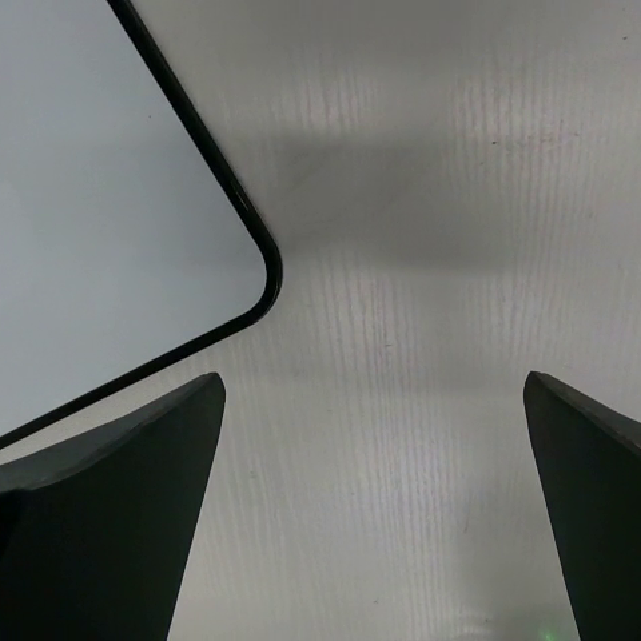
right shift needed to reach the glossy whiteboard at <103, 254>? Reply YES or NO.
NO

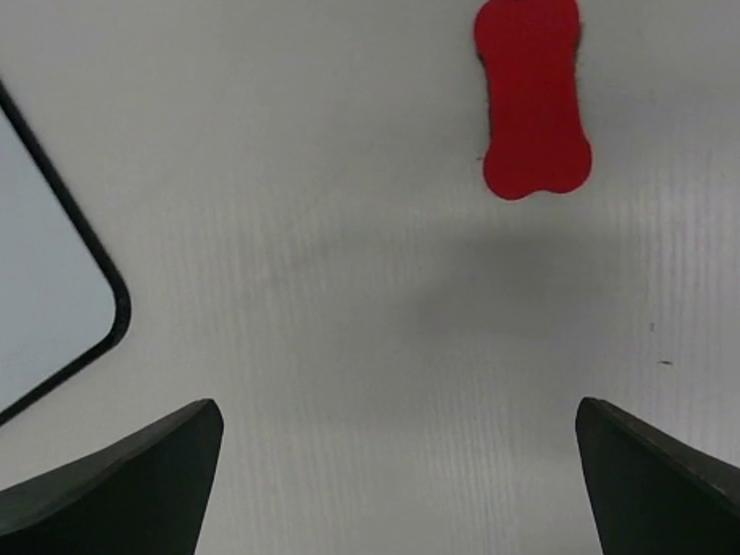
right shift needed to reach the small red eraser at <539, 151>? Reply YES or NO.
YES

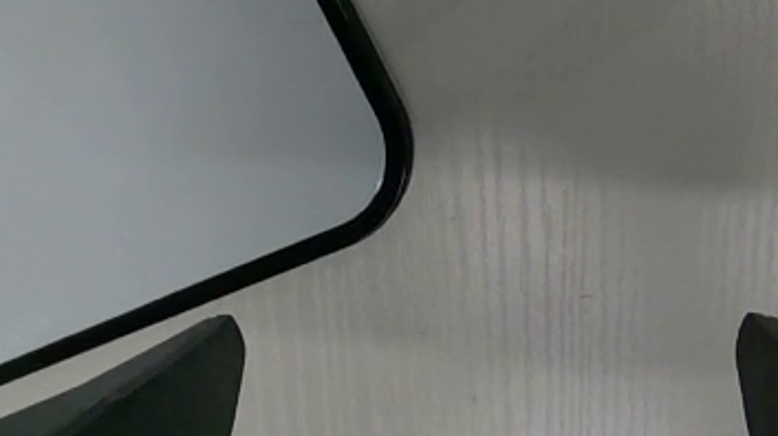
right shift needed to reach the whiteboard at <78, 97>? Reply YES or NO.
NO

